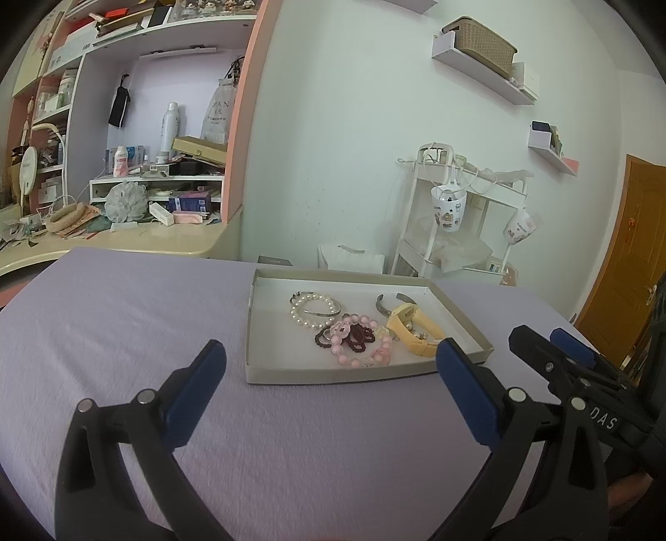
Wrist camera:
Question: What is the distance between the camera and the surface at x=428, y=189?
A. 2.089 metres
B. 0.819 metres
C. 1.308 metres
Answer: B

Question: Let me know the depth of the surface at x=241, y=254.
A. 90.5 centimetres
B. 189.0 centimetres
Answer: A

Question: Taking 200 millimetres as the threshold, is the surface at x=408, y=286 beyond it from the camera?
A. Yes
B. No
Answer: A

